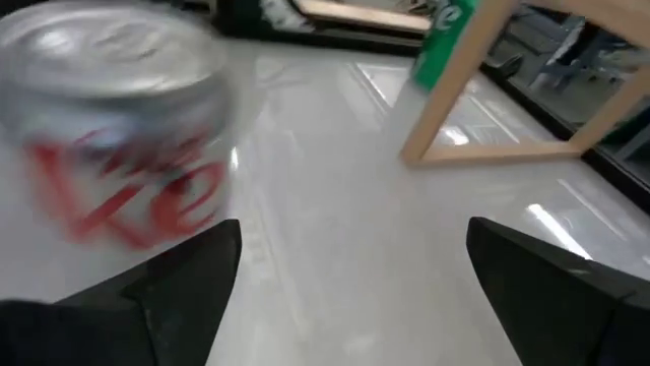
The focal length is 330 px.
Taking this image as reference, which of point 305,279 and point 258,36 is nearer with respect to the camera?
point 305,279

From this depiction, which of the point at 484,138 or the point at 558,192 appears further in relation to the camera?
the point at 484,138

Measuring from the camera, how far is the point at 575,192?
0.334 m

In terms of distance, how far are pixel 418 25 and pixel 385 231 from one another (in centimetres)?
42.9

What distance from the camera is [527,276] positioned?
0.266 feet

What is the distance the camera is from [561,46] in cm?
278.0

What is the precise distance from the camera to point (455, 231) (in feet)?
0.823

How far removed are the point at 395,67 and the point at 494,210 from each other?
24.3cm

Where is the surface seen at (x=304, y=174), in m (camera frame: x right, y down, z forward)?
(-0.015, -0.006, 0.252)

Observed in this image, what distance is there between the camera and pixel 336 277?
198mm

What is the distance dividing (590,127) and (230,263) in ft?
1.421

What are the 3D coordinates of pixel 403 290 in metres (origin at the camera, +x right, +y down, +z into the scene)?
(0.049, 0.066, 0.203)

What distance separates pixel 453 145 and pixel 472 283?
0.475 ft

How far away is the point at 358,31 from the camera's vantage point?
46.2cm

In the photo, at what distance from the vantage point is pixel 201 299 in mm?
80

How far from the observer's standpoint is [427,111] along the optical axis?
266 millimetres

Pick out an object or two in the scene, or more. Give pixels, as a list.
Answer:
- can (112, 132)

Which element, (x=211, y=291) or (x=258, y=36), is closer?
(x=211, y=291)
